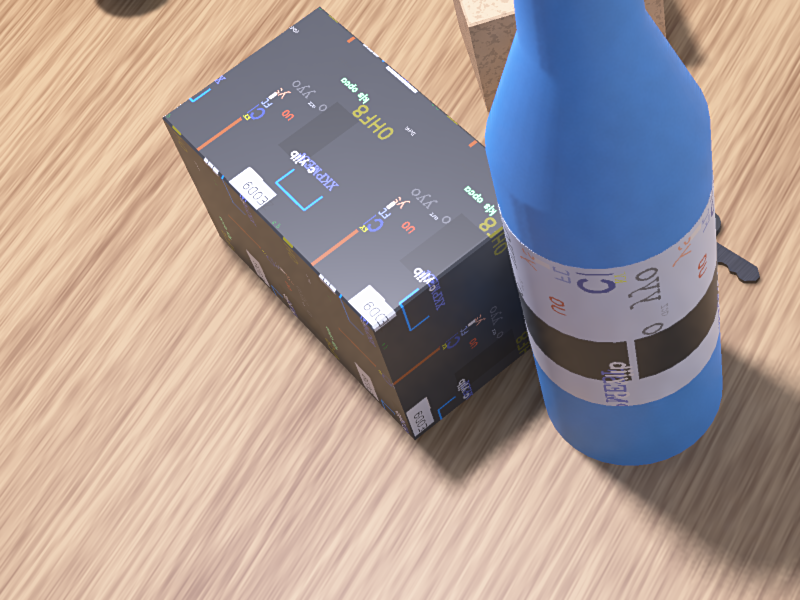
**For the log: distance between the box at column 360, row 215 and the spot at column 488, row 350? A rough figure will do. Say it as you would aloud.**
seven centimetres

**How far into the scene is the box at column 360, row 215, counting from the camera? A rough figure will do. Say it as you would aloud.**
fifty-one centimetres

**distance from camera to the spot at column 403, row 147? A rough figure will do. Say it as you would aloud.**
fifty-two centimetres

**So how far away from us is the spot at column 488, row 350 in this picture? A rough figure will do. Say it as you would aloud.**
fifty-three centimetres

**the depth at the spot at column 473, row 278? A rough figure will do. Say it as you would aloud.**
fifty centimetres

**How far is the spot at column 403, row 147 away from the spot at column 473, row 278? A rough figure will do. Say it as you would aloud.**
five centimetres

